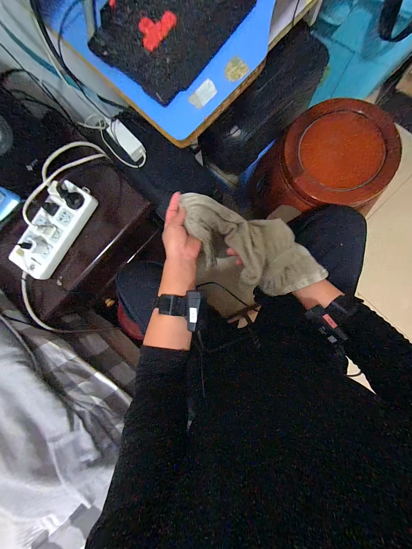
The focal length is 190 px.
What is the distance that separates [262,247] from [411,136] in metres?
1.063

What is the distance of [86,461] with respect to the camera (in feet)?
1.141

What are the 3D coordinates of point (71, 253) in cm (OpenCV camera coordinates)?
(-32.7, -5.2, 46.5)

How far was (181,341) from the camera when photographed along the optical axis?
338 millimetres

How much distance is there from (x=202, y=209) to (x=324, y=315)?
28.8 cm

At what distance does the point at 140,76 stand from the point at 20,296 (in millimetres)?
519

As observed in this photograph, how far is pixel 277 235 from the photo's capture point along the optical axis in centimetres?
37.2

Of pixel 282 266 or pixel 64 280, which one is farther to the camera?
pixel 64 280

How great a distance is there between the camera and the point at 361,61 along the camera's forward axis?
1.973 ft

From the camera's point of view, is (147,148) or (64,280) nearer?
(64,280)

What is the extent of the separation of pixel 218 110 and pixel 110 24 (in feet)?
0.605

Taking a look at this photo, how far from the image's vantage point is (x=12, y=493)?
325mm

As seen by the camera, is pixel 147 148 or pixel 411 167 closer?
pixel 147 148

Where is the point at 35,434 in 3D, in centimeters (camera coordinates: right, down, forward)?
(-32.4, 30.5, 36.5)

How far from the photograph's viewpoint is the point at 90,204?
443 millimetres

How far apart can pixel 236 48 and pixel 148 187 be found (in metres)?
0.365

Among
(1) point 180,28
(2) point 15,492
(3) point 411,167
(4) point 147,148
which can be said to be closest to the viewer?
(1) point 180,28

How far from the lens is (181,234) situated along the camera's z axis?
352 millimetres

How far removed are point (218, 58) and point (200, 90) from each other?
53 millimetres

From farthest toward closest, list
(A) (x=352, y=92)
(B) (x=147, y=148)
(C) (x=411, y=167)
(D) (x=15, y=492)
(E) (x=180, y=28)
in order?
1. (C) (x=411, y=167)
2. (A) (x=352, y=92)
3. (B) (x=147, y=148)
4. (D) (x=15, y=492)
5. (E) (x=180, y=28)

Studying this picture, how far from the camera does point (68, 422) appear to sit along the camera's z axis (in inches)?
15.11

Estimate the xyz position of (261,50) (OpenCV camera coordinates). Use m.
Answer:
(0.076, -0.306, 0.263)

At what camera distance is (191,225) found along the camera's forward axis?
0.368 m
